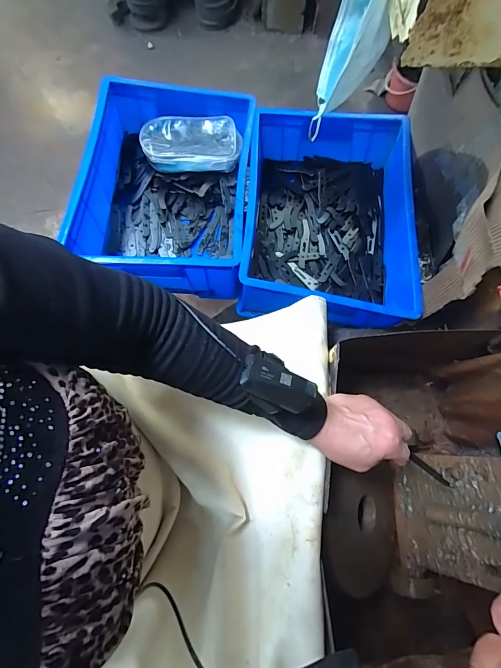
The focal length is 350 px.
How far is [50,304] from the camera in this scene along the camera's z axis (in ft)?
0.741

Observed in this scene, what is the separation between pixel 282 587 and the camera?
373 millimetres

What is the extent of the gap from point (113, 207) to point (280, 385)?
1.991 feet

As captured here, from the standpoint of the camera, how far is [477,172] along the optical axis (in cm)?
50.1

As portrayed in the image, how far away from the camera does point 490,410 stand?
48.4 cm

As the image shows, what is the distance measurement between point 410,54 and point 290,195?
1.392 feet

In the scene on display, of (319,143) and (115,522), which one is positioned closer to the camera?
(115,522)

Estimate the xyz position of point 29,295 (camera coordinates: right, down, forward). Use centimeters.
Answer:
(-13.5, -2.4, 21.5)

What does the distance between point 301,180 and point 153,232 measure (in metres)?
0.344

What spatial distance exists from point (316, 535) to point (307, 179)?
0.677m

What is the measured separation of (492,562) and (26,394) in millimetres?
530

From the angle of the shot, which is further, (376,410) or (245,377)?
(376,410)

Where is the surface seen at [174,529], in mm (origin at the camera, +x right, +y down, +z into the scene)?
(-98, 254, 456)

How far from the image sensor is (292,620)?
355 mm

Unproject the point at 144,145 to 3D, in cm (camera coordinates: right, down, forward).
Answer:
(-21.2, -37.7, 70.0)

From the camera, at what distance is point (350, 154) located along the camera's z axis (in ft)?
2.487

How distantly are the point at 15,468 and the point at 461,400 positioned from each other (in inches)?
22.36

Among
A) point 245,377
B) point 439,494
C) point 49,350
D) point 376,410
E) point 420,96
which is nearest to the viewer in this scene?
point 49,350

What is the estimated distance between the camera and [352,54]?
0.406m

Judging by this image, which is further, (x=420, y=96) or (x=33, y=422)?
(x=420, y=96)

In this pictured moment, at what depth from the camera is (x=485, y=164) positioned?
481 mm

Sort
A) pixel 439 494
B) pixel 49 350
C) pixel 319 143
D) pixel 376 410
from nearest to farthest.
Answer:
pixel 49 350 < pixel 376 410 < pixel 439 494 < pixel 319 143

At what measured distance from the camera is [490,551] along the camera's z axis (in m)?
0.421
